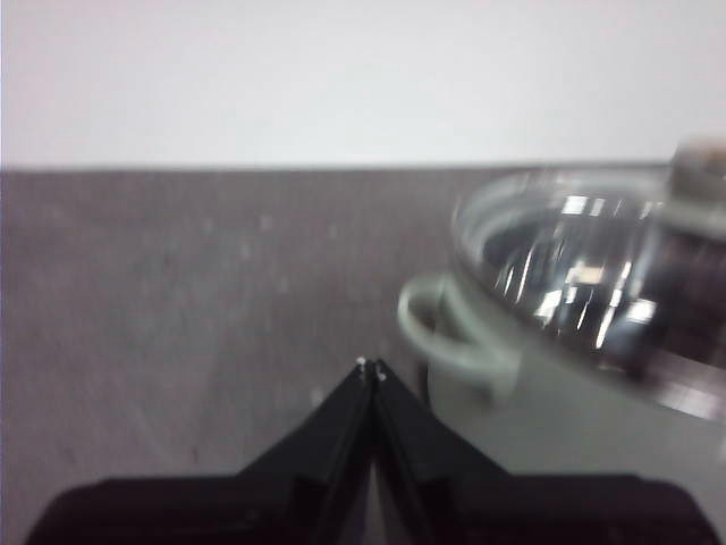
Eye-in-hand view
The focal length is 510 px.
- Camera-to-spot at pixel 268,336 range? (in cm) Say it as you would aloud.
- forty-three centimetres
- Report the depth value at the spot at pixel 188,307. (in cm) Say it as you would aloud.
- forty-six centimetres
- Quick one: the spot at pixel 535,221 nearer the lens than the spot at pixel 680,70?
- yep
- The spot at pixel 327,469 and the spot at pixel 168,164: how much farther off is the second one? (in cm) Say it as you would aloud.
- sixty-seven centimetres
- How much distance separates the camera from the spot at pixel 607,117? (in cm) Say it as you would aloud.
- eighty-two centimetres
